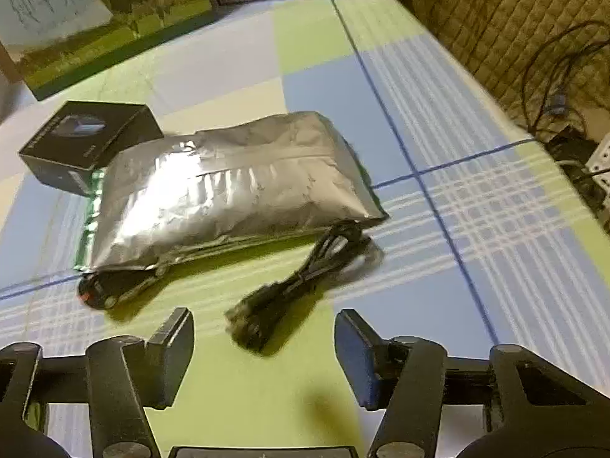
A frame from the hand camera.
**Question:** Compared to the silver foil pouch, is the black box at (82,137) more to the left or to the right in this photo?
**Answer:** left

**Question:** Can you tell me if the silver foil pouch is too wide for a gripper that opens to 1.3 inches? Write 1 for yes and 0 for no.
**Answer:** 1

